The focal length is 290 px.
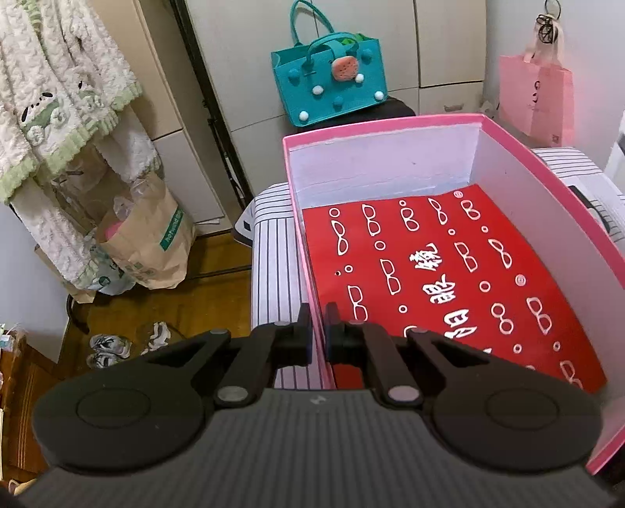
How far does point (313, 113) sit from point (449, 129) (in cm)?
57.5

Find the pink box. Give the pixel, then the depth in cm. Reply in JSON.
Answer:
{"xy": [543, 172], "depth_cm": 19.8}

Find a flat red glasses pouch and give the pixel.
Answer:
[441, 281]

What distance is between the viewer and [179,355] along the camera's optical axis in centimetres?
7.5

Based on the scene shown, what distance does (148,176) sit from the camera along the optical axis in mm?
915

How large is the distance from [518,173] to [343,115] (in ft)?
2.135

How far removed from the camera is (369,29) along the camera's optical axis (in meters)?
0.759

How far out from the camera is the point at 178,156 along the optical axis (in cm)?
102.6

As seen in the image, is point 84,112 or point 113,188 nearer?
point 84,112

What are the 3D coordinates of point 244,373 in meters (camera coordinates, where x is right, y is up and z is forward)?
(-0.018, -0.033, 0.066)

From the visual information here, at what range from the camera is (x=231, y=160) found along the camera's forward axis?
3.506ft

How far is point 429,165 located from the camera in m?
0.285

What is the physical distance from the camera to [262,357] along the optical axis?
7.5 cm

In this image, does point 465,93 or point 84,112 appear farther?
point 465,93

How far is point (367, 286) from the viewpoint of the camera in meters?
0.236

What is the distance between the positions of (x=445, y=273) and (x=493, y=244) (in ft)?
0.213

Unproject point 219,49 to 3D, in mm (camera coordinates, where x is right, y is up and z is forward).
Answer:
(-289, 576, 698)

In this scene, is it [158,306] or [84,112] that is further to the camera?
[158,306]

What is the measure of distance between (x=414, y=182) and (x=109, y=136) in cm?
97.0
